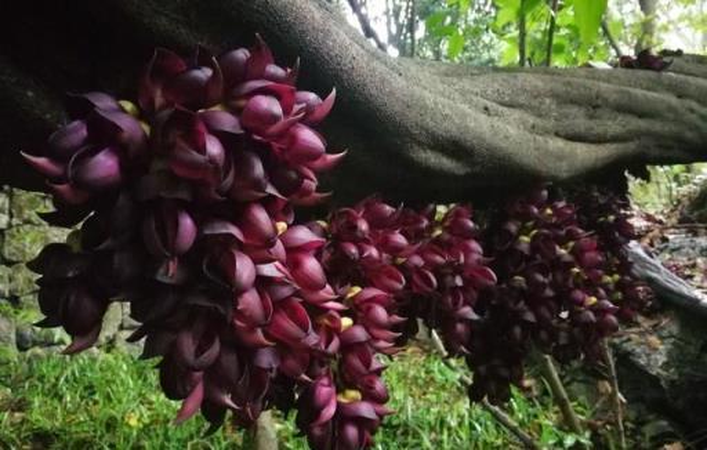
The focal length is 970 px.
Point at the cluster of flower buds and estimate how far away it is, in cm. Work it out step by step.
Location: (202, 235)
Opposite edges: (141, 80), (356, 445)
Apparent span = √((356 - 141)² + (445 - 80)²) = 424 px
Actual span ≈ 33.4 cm
Depth = focal length × actual span / apparent span = 970 × 33.4 / 424 = 76.4 cm
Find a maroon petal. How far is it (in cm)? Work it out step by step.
Location: (97, 170)
Opposite edges: (69, 174), (119, 166)
Apparent span = √((119 - 69)² + (174 - 166)²) = 51 px
Actual span ≈ 3.9 cm
Depth = focal length × actual span / apparent span = 970 × 3.9 / 51 = 74.2 cm
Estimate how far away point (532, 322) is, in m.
1.12
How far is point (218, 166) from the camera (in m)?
0.74
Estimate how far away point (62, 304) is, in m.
0.76
